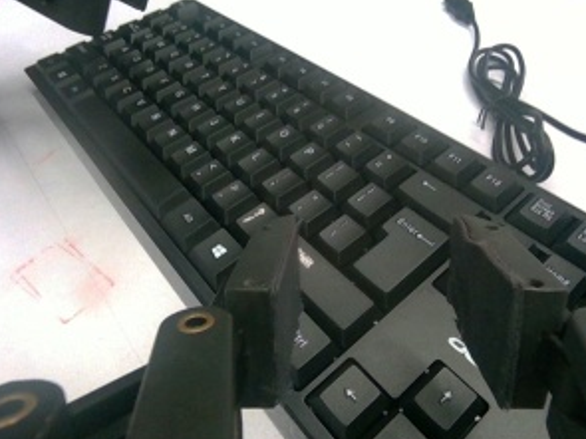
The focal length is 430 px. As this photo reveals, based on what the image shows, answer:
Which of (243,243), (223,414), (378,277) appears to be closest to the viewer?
(223,414)

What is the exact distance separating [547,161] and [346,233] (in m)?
0.094

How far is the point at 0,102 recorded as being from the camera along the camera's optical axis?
0.986 ft

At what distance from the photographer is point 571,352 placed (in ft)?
0.202

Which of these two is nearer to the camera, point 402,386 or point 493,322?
point 493,322

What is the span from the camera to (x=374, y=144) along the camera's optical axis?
7.43 inches

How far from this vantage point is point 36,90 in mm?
306

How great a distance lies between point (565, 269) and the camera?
0.441 feet

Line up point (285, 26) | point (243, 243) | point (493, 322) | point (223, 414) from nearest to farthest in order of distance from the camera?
1. point (223, 414)
2. point (493, 322)
3. point (243, 243)
4. point (285, 26)

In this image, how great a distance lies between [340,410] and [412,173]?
0.330ft

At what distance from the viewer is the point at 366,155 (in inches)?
7.36

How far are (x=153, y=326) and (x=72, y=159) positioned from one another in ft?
0.415

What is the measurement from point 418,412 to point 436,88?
0.194 m

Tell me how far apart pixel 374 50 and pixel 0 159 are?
9.16 inches

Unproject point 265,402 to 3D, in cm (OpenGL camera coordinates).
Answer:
(-0.5, -3.2, -7.6)

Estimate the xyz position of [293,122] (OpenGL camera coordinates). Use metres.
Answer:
(0.001, 0.047, -0.213)

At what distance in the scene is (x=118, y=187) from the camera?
20.7 centimetres

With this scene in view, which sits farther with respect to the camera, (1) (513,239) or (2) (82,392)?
(2) (82,392)

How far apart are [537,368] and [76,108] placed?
10.11 inches

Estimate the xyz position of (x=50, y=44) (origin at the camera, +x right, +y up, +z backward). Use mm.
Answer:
(-184, 134, -350)

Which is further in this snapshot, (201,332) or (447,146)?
(447,146)

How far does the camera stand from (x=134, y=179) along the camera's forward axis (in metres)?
0.203

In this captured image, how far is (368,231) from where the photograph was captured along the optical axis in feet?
0.531
